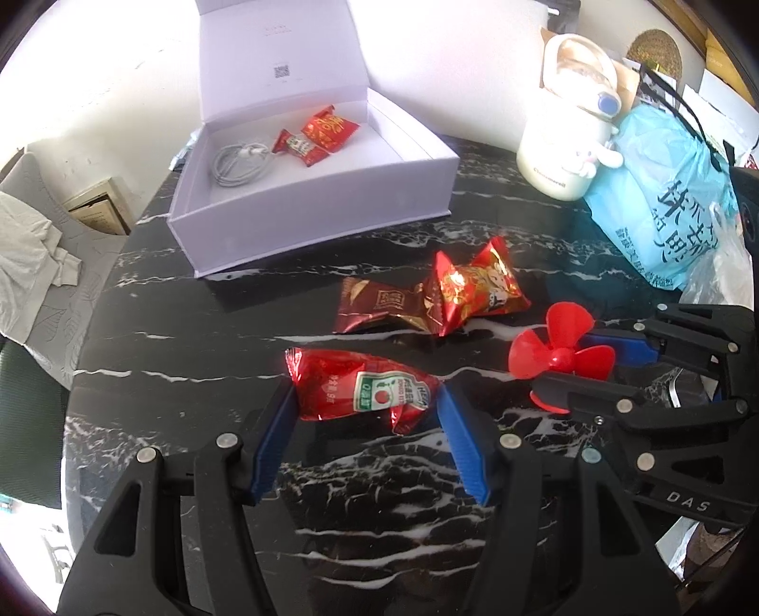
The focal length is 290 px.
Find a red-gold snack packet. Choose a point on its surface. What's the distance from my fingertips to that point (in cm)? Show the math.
Where the fingertips would meet: at (369, 380), depth ≈ 13.1 cm
Red-gold snack packet: at (336, 384), depth ≈ 10.7 cm
Forward = object depth − fingertip depth = 10.7 − 13.1 = -2.4 cm
Right of the fingertips ≈ -1.2 cm
Down from the fingertips ≈ -0.5 cm
Distance = √(forward² + right² + down²) = √((-2.4)² + (-1.2)² + (-0.5)²) = 2.7 cm
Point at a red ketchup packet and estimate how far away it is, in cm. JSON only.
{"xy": [309, 152], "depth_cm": 28.3}
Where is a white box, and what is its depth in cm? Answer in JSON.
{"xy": [393, 172], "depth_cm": 19.2}
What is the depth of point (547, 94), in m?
0.19
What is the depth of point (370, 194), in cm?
20.2
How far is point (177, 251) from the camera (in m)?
0.22
